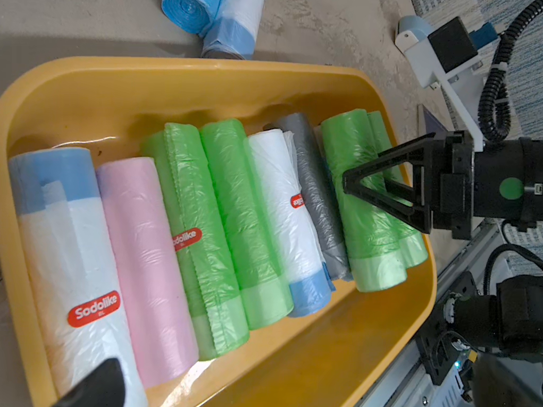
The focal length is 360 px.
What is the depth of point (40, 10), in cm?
24.9
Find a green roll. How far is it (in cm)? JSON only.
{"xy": [266, 296], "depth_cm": 26.3}
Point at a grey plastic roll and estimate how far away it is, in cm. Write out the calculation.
Location: (316, 185)
Edge pixels: (286, 116), (350, 274)
Size in the image = sqrt((350 - 286)^2 + (274 - 116)^2) = 170 px
Physical size ≈ 14.7 cm
Depth = focal length * physical size / size in the image = 360 * 14.7 / 170 = 31.1 cm
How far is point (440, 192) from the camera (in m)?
0.259
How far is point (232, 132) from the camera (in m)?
0.278
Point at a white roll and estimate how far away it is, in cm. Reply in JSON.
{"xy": [294, 232], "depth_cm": 29.5}
